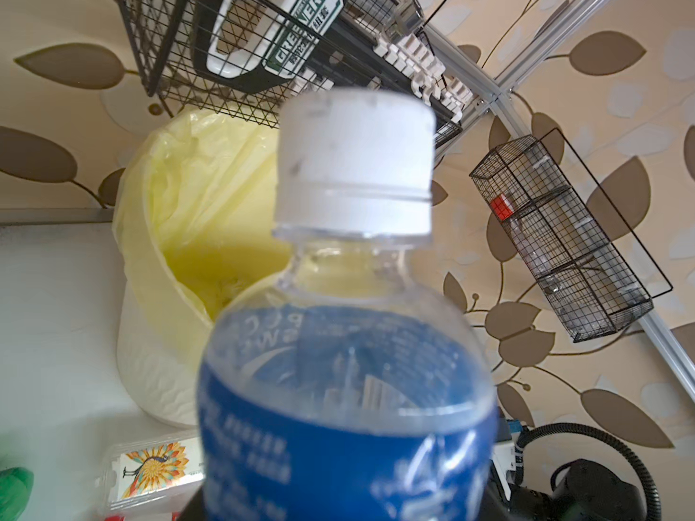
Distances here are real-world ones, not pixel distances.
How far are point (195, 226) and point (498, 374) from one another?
0.778 metres

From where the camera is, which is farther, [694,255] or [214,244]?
[694,255]

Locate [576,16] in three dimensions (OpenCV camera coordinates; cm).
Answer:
(43.6, -43.4, 62.3)

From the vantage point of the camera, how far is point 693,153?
1.810ft

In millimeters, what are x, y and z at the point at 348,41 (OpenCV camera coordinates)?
(1, -165, 262)

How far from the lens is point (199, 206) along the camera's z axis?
37.9 cm

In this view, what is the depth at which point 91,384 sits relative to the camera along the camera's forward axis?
14.59 inches

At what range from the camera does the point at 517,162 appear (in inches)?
27.62

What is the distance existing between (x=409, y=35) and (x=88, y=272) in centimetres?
47.3

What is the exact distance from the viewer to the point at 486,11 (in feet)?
1.751

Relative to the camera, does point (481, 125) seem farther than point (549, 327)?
Yes

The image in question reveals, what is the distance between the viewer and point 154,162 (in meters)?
0.227

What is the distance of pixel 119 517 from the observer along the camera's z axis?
31.5cm

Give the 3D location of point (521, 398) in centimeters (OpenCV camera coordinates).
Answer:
(43.0, 32.2, 78.3)

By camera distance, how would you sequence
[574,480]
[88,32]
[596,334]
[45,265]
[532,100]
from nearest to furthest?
[88,32] → [574,480] → [45,265] → [596,334] → [532,100]

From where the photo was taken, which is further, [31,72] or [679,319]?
[679,319]

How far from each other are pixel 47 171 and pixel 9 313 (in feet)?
0.557

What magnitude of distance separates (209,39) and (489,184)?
1.876 ft

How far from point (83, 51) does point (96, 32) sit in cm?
2.4

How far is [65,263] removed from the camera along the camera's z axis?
413 mm

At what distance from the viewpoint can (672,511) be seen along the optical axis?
0.618 m

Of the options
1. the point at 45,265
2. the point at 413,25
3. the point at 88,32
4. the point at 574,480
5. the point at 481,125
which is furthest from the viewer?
the point at 481,125

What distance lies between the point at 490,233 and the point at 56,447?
846 mm
